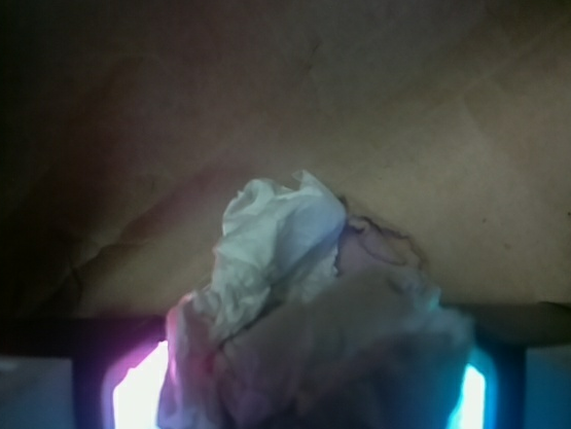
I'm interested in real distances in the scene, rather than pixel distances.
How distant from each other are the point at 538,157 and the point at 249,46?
0.065 meters

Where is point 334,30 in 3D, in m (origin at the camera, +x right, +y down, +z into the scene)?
(0.011, -0.040, 0.073)

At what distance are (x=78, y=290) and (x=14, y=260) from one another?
0.057 ft

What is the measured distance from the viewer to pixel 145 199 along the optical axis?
0.249 ft

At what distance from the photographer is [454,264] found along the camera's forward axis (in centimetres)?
6.6

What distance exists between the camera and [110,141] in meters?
0.075

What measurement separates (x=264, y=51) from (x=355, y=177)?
0.033 meters

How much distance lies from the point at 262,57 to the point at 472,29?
0.154 ft

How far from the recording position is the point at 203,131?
7.4 cm

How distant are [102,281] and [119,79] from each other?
4.6 cm

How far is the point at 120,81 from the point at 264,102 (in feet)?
0.107

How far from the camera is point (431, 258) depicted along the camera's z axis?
0.217 ft

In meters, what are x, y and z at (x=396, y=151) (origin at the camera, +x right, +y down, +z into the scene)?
(0.023, -0.013, 0.071)

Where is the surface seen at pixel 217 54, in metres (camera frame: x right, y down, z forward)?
(-0.015, -0.035, 0.072)

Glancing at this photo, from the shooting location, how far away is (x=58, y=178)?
7.6 cm

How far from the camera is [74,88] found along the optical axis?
0.074 metres

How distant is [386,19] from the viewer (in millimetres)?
73

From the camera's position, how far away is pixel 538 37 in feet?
0.232
